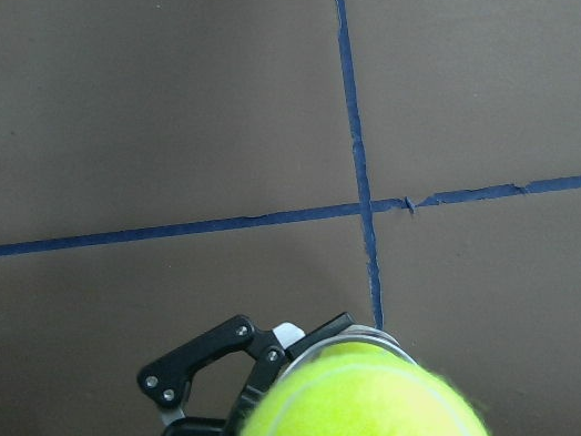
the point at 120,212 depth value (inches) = 19
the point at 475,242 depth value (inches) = 17
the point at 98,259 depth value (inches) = 19
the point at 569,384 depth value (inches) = 16
